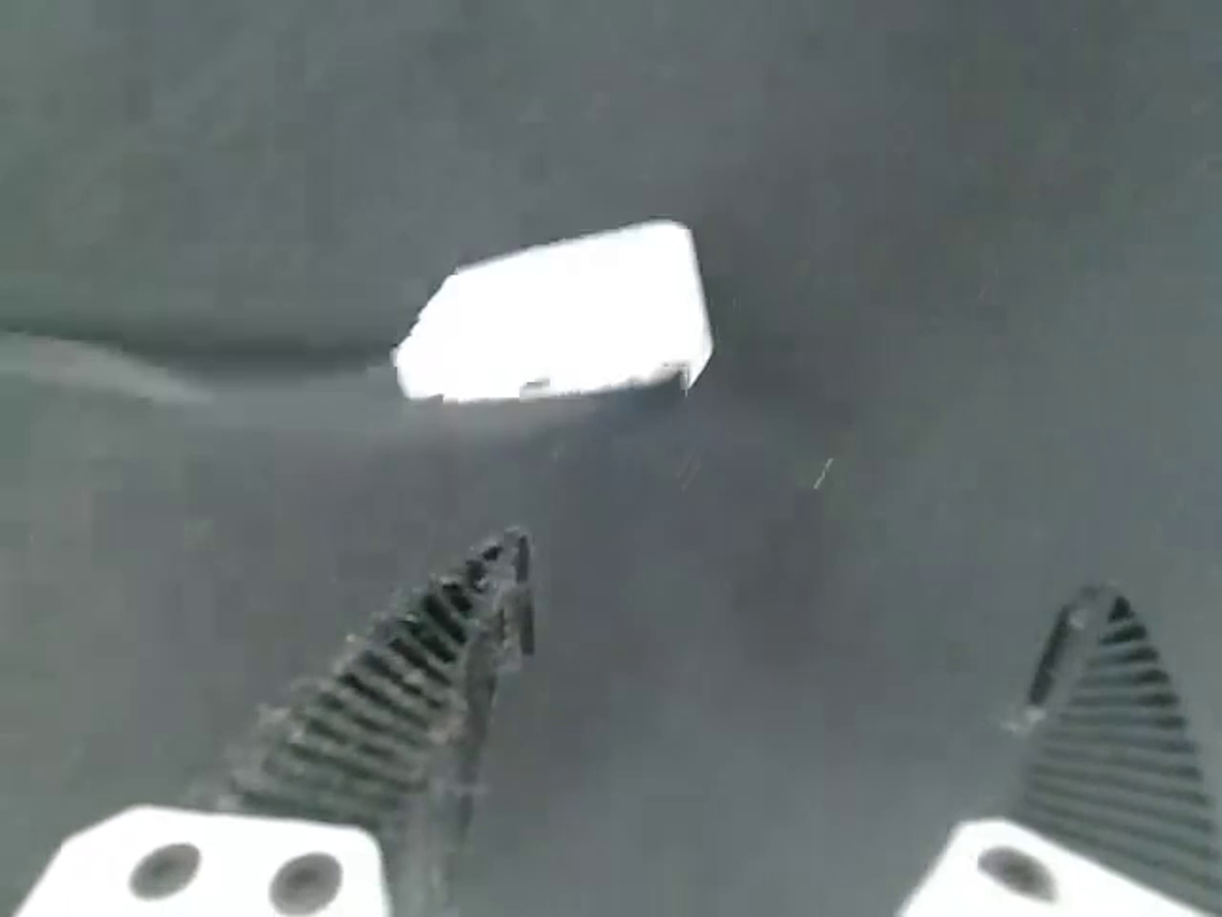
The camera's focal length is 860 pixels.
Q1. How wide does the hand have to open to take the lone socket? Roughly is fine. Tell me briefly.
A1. The lone socket has a width of 3 centimeters.

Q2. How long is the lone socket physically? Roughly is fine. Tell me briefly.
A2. The length of the lone socket is about 6 centimeters.

